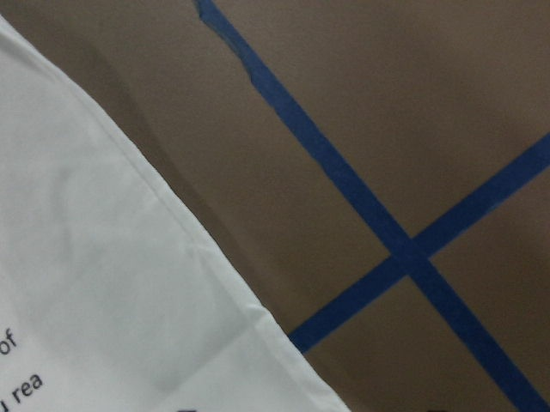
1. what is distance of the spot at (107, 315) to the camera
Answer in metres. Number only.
0.18
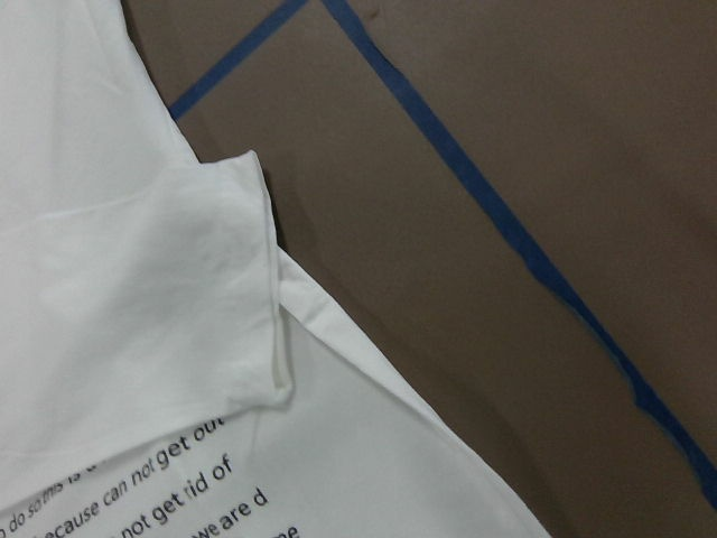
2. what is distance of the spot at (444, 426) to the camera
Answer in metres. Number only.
0.23
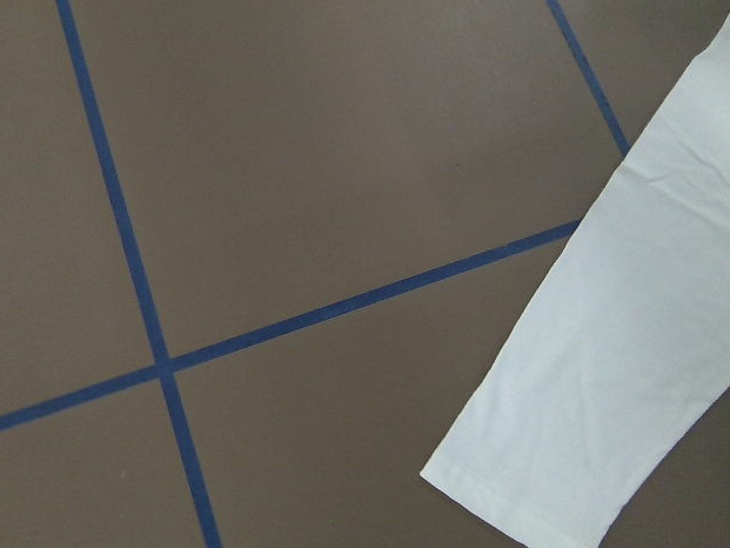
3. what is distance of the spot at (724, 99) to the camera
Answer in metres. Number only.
0.48
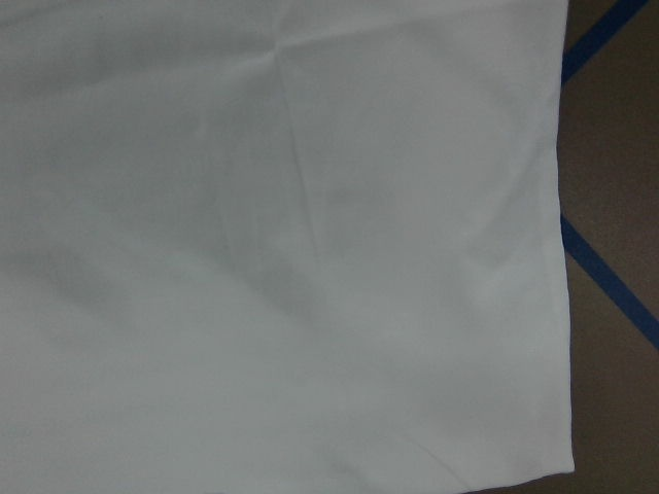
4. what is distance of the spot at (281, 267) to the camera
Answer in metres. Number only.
0.24
